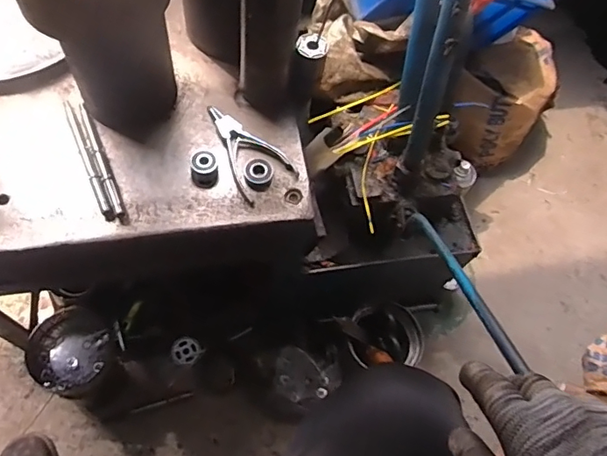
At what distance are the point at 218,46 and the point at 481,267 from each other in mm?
712

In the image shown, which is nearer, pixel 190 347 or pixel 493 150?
pixel 190 347

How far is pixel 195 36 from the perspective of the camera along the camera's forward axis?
0.65m

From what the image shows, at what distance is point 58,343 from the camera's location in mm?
798

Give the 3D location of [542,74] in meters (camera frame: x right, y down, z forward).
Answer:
(0.484, -0.312, 1.070)

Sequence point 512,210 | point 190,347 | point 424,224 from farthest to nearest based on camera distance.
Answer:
point 512,210, point 190,347, point 424,224

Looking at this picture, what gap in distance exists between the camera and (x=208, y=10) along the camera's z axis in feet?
1.99

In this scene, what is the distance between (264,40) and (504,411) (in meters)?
0.43

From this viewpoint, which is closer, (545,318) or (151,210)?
(151,210)

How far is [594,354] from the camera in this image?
0.86 m

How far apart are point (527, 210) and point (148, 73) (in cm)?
89.3

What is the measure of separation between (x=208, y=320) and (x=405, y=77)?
1.823ft

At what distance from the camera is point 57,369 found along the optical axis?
2.499 ft

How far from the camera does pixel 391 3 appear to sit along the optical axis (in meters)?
0.78

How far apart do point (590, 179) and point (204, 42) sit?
996 mm

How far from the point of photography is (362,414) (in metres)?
0.45

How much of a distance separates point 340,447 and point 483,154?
81.7 cm

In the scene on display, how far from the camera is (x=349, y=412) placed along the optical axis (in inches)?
18.15

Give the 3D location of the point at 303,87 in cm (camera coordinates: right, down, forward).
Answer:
(-0.1, -17.1, 62.2)

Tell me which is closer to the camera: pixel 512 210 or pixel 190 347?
pixel 190 347

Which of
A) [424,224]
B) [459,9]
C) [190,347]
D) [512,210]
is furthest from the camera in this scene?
[512,210]

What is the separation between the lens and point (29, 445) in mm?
796

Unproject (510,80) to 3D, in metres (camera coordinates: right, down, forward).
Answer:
(0.405, -0.291, 1.033)
